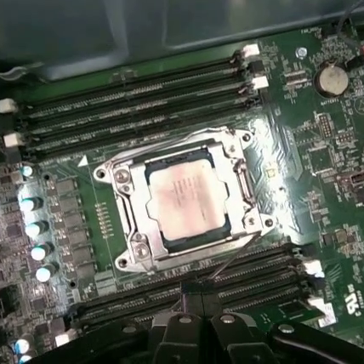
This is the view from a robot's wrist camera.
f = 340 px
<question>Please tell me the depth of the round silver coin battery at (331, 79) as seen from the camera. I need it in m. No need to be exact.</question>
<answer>0.22 m</answer>
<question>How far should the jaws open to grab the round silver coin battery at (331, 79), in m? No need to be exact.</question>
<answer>0.02 m</answer>
